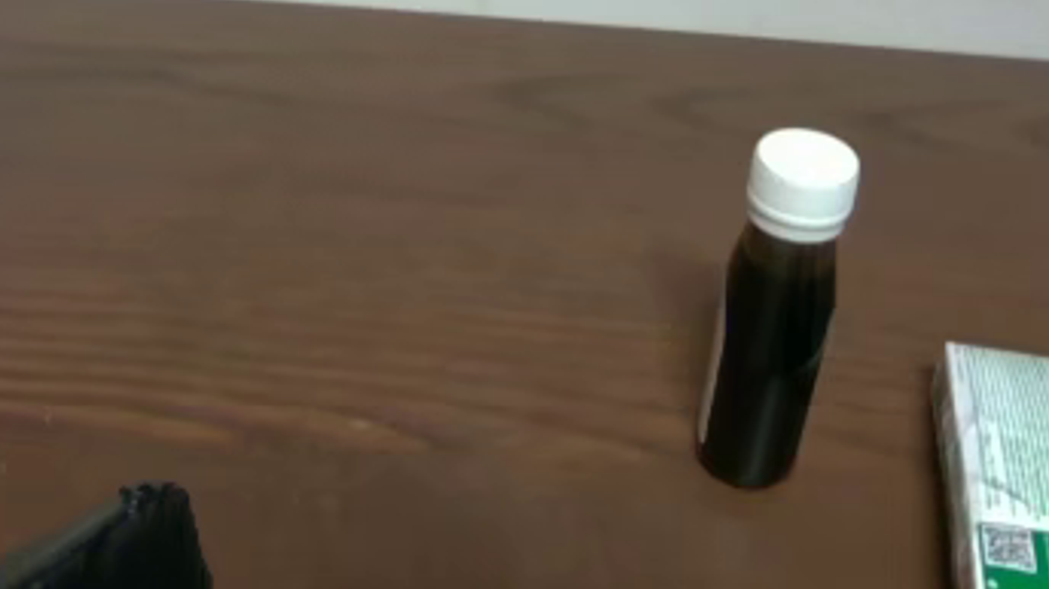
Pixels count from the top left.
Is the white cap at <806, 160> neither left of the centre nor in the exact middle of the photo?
yes
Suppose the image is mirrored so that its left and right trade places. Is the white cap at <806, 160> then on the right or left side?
left
